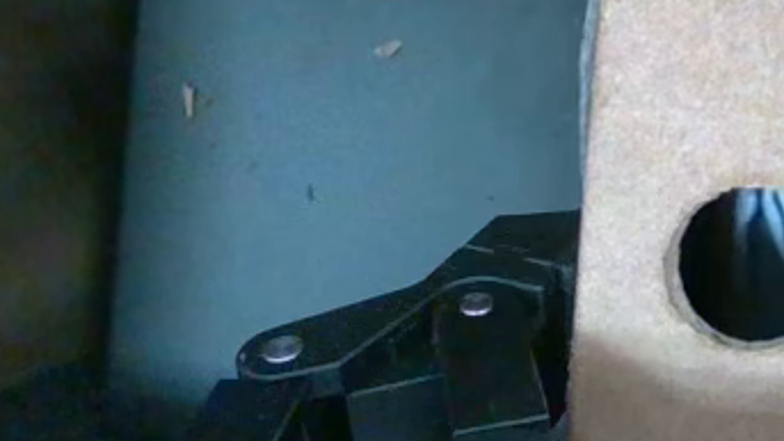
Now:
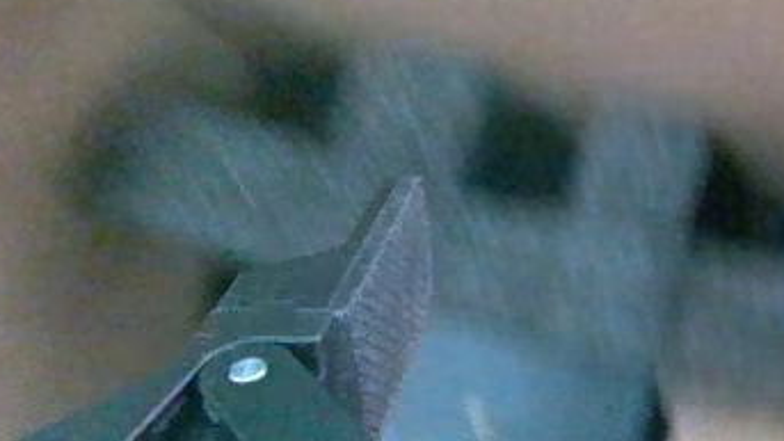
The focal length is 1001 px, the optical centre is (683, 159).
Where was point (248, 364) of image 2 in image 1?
on the gripper
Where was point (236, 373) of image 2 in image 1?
on the gripper
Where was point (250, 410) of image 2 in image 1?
on the gripper
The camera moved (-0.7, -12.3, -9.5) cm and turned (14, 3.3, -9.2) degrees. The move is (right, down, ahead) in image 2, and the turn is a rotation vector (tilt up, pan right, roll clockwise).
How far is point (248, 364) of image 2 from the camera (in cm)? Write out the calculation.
Same point in image 1: it moves with the camera, so can't triangulate
Depth ≈ 10.2 cm
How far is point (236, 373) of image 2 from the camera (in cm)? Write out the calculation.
Same point in image 1: it moves with the camera, so can't triangulate
Depth ≈ 10.0 cm
